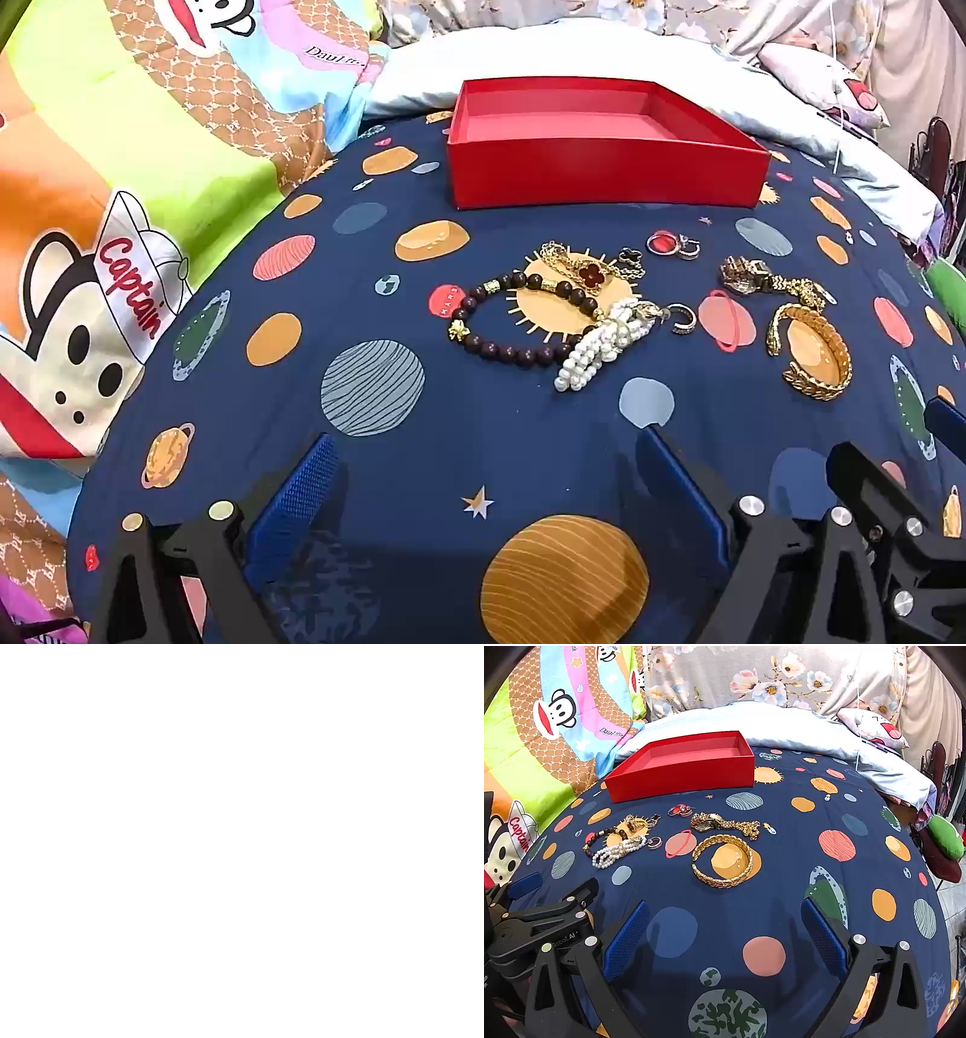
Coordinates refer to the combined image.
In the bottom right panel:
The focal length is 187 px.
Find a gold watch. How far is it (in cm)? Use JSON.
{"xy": [714, 822], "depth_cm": 20.4}
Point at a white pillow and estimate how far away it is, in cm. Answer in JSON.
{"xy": [785, 733], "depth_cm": 45.5}
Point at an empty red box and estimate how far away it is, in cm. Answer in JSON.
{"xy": [683, 772], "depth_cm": 24.6}
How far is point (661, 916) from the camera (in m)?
0.138
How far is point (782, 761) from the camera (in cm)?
36.2
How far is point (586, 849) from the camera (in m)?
0.193
